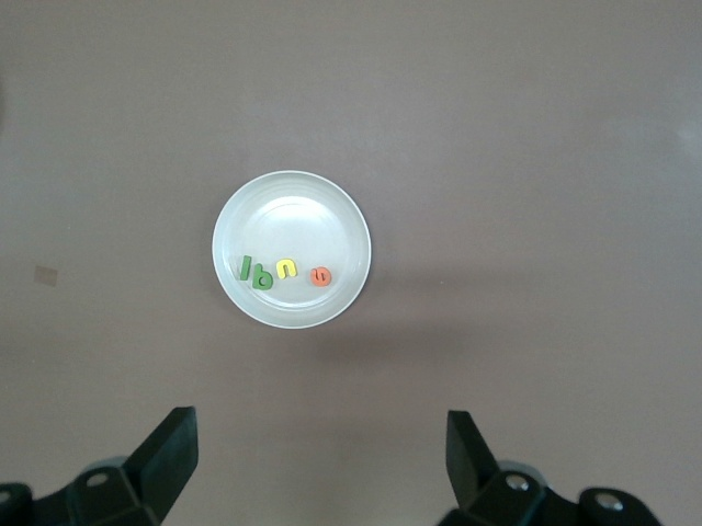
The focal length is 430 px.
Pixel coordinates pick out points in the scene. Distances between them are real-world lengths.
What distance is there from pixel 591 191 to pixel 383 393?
37.9 cm

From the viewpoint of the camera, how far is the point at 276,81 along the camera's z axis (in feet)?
1.725

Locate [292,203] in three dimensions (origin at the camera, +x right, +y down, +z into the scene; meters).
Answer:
(-0.078, -0.078, 0.542)

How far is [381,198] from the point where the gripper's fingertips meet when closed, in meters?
0.409

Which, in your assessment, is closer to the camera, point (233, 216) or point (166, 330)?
point (233, 216)

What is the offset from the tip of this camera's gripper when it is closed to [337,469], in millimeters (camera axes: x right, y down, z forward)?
(-12, 228, 429)

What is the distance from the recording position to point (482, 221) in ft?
1.788

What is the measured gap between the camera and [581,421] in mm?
576

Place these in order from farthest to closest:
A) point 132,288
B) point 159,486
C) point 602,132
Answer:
point 132,288 > point 602,132 > point 159,486

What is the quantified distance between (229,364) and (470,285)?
1.114ft

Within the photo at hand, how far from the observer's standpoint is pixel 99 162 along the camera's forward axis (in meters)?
0.542

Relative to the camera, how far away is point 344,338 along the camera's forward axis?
1.867 feet

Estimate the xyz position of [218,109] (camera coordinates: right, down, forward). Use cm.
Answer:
(-17.0, -19.6, 53.2)

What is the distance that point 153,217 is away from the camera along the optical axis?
1.808 feet

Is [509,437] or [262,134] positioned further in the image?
[509,437]

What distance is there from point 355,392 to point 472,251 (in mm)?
246

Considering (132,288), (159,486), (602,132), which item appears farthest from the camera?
(132,288)

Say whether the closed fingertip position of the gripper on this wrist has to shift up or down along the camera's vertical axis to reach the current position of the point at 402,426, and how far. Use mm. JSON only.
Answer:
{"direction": "down", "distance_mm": 164}

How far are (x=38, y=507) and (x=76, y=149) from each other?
1.838ft

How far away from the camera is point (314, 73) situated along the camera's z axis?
1.719ft

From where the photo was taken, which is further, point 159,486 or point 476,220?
point 476,220

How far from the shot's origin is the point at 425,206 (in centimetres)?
54.4

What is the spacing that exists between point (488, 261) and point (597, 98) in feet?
0.791

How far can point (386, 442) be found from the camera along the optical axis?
1.922 feet

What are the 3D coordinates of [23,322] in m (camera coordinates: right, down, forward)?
(-0.451, 0.079, 0.574)

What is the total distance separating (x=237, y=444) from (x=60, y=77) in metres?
0.533

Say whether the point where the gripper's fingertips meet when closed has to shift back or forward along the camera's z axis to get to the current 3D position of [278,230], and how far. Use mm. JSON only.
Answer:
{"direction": "forward", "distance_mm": 383}
